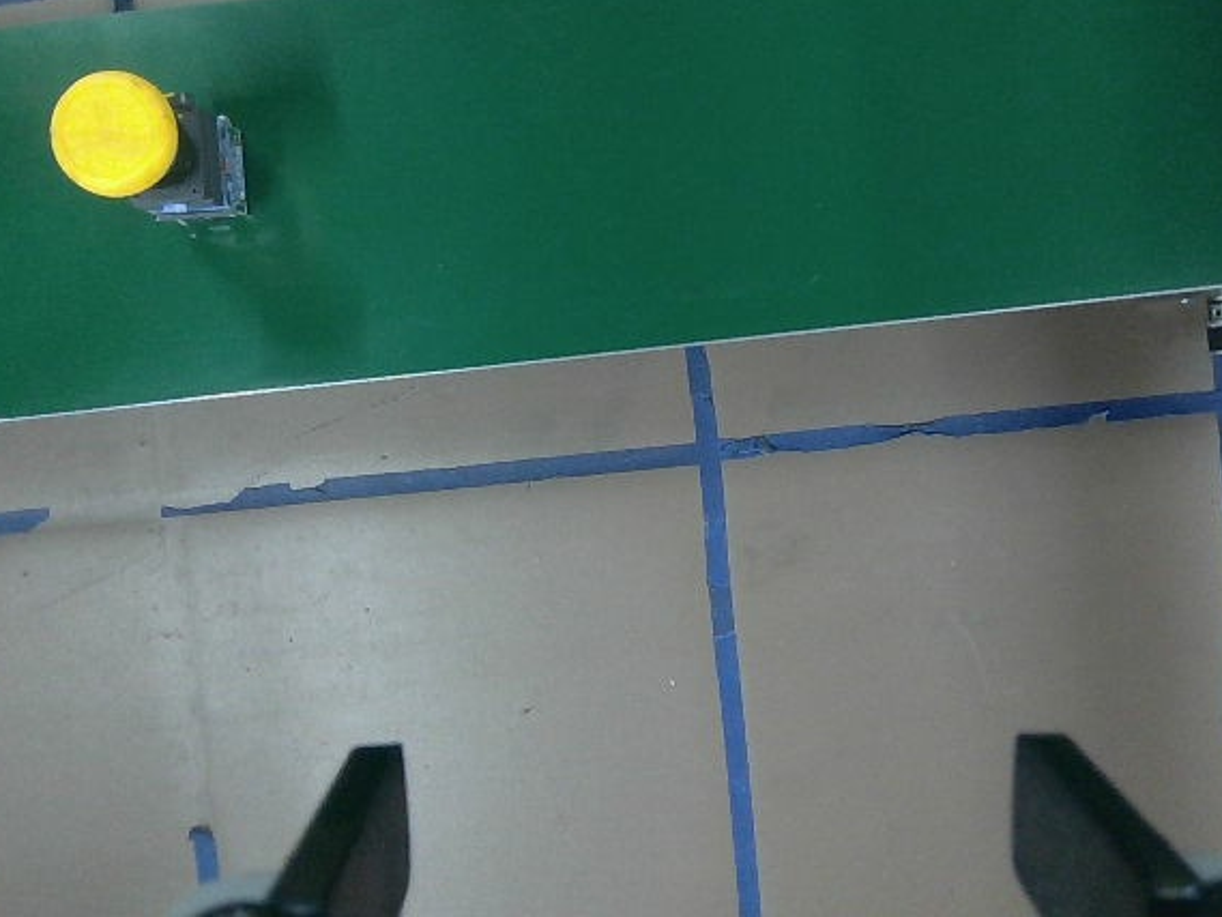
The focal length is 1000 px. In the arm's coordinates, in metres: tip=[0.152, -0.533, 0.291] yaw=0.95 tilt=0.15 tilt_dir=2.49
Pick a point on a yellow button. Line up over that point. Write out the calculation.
Yellow button: pixel (117, 142)
Spot straight below the gripper: (657, 555)
Offset right in the image ~ -0.173 m
Offset up in the image ~ 0.151 m
Image right, in the arm's axes = (cos(yaw), sin(yaw)) = (cos(0.95), sin(0.95)) = (0.582, 0.813)
Image up, in the arm's axes = (-sin(yaw), cos(yaw)) = (-0.813, 0.582)
Move = offset right * image right + offset up * image up = -0.173 * (0.582, 0.813) + 0.151 * (-0.813, 0.582) = (-0.223, -0.053) m
Goal = tip + move = (0.152, -0.533) + (-0.223, -0.053) = (-0.071, -0.586) m
Length of the move = sqrt((-0.223)**2 + (-0.053)**2) = 0.229 m
Lined up to begin with (within 0.02 m)? 0.229 >= 0.02, so no
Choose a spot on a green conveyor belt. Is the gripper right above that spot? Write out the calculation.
Green conveyor belt: pixel (1042, 110)
Spot straight below the gripper: (657, 555)
Offset right in the image ~ 0.149 m
Offset up in the image ~ 0.174 m
Image right, in the arm's axes = (cos(yaw), sin(yaw)) = (cos(0.95), sin(0.95)) = (0.582, 0.813)
Image up, in the arm's axes = (-sin(yaw), cos(yaw)) = (-0.813, 0.582)
Move = offset right * image right + offset up * image up = 0.149 * (0.582, 0.813) + 0.174 * (-0.813, 0.582) = (-0.055, 0.222) m
Goal = tip + move = (0.152, -0.533) + (-0.055, 0.222) = (0.097, -0.311) m
Length of the move = sqrt((-0.055)**2 + 0.222**2) = 0.229 m
Lined up (within 0.02 m)? 0.229 >= 0.02, so no
